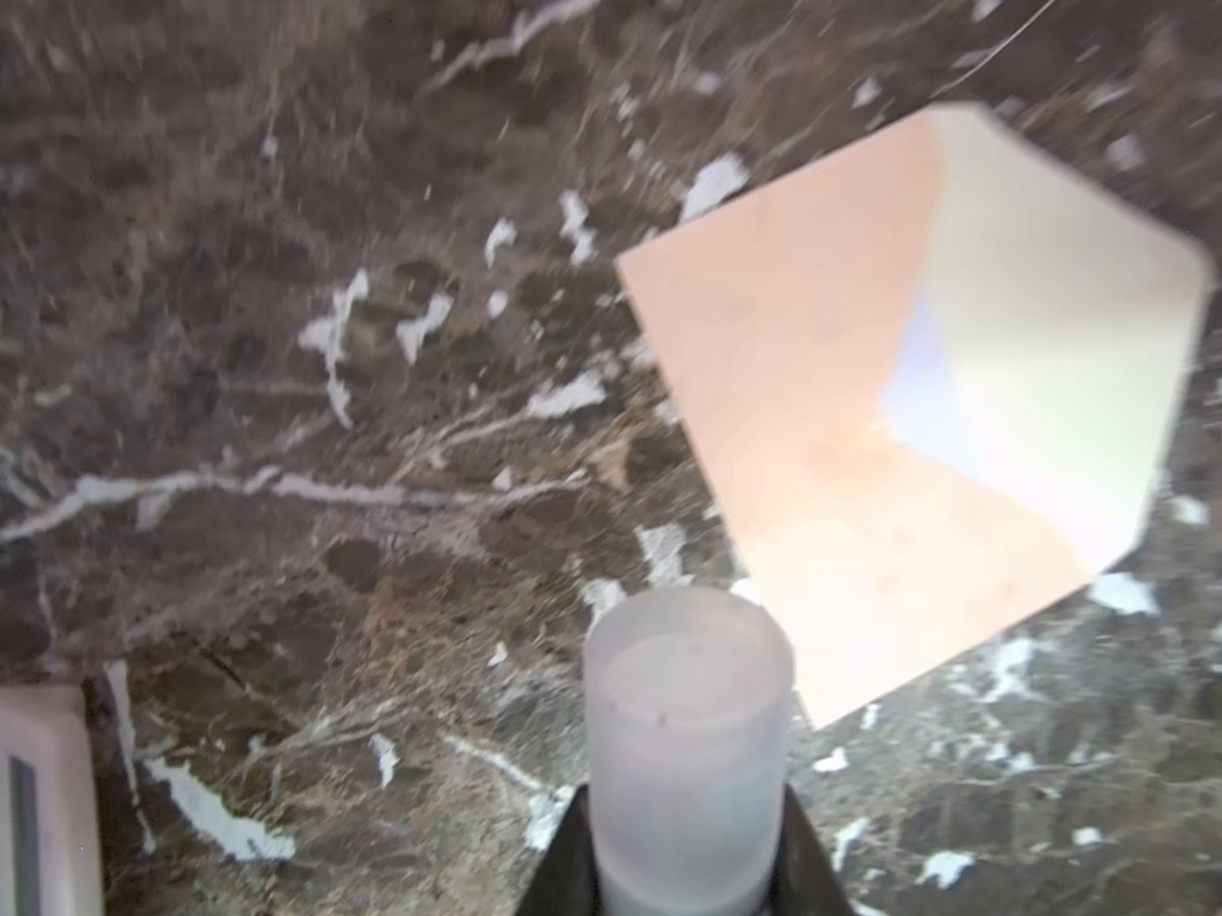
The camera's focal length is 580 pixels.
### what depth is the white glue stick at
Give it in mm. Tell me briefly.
Estimated at 66 mm.

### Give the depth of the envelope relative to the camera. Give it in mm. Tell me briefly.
Roughly 195 mm from the viewpoint.

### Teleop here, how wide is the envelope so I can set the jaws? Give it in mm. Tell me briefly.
Close to 195 mm.

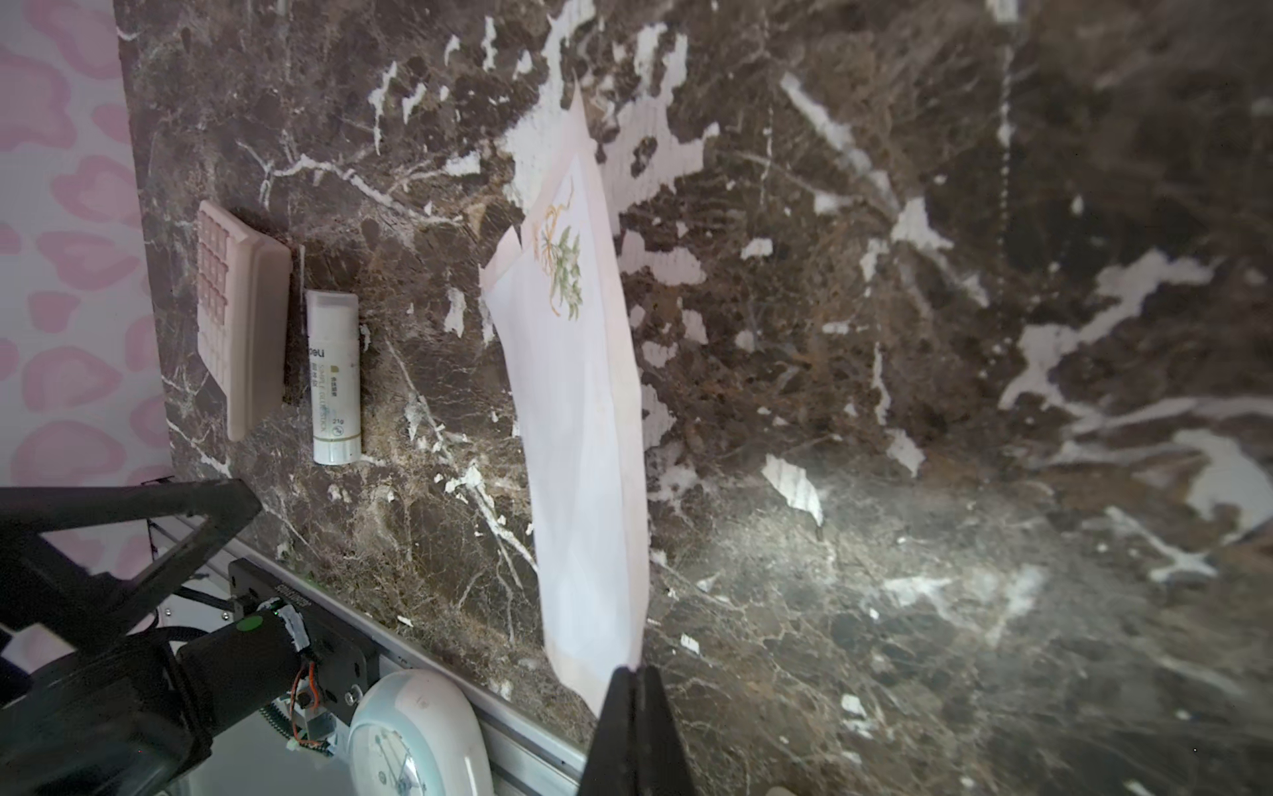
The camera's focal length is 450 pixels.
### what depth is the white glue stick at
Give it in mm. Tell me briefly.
Estimated at 256 mm.

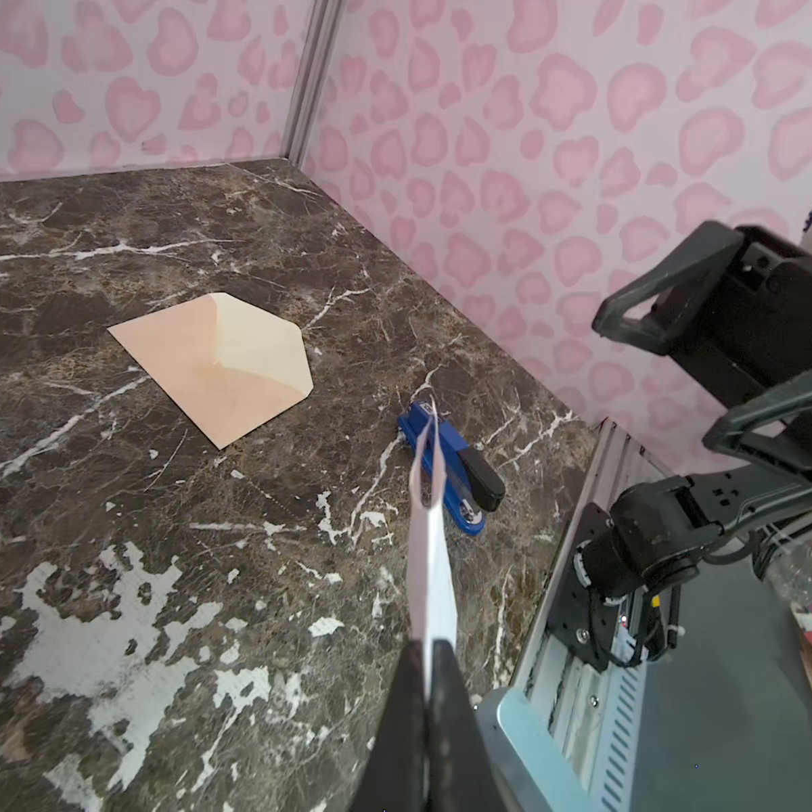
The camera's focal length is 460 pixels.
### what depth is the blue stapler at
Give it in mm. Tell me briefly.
Estimated at 467 mm.

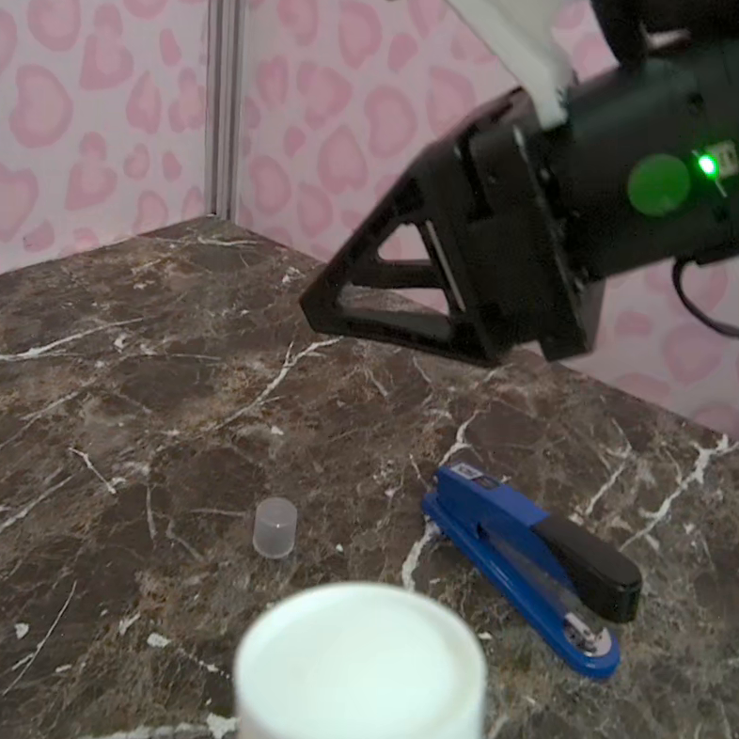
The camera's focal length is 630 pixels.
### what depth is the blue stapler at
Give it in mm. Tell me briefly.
Estimated at 367 mm.

